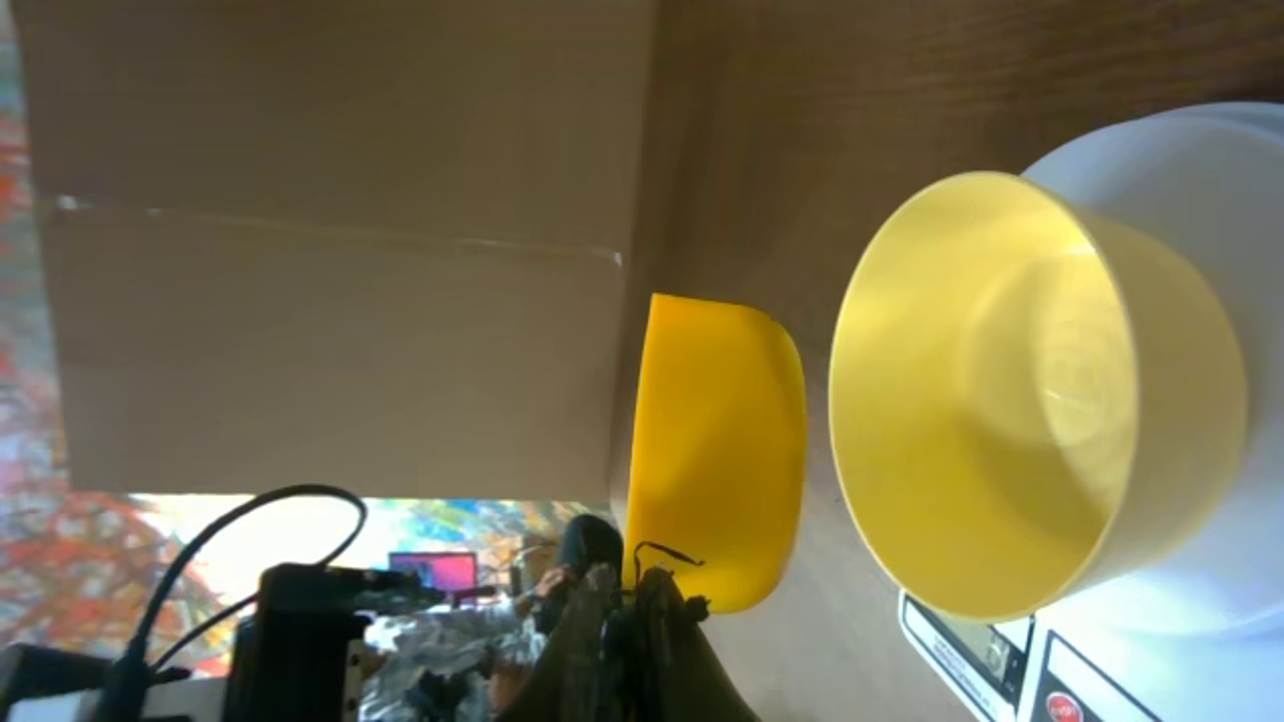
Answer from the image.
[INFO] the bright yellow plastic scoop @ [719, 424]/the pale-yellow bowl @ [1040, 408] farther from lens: pale-yellow bowl
